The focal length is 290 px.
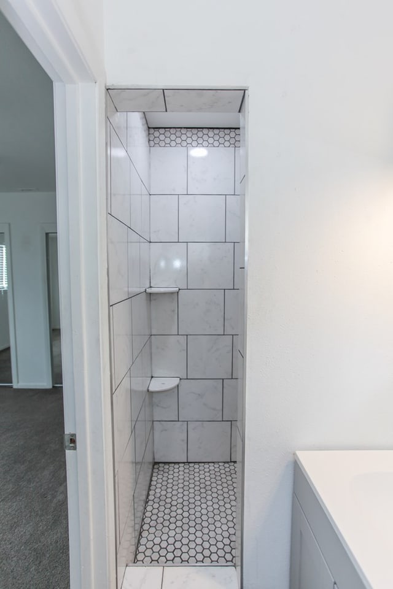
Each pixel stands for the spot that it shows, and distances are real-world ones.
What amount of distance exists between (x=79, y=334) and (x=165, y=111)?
84 centimetres

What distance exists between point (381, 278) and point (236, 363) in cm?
116

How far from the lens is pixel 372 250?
0.97 meters

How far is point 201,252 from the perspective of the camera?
1.93 m

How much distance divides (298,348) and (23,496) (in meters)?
1.98

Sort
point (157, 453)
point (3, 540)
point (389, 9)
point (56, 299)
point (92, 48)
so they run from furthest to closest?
1. point (56, 299)
2. point (157, 453)
3. point (3, 540)
4. point (389, 9)
5. point (92, 48)

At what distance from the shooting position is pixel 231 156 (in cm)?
189

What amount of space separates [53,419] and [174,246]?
7.27ft

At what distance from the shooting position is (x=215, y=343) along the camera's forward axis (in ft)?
6.46

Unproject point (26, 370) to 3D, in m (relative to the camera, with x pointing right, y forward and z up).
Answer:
(-2.12, 3.55, -0.94)

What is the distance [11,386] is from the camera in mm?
3617

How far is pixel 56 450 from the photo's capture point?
2.31 meters

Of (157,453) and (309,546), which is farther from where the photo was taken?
(157,453)

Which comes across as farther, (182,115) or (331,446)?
(182,115)

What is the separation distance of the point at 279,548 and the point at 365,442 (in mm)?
495

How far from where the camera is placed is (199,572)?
1.11 m

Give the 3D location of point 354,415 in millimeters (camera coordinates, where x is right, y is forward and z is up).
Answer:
(558, 1010, -429)

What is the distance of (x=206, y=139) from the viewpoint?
1.87m

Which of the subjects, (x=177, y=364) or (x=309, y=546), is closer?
(x=309, y=546)

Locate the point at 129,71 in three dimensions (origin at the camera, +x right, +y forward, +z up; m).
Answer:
(-0.21, 0.90, 0.71)

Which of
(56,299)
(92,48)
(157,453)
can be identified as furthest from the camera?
(56,299)

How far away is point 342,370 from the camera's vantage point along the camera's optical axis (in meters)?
1.00

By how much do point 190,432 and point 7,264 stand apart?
3.05 metres
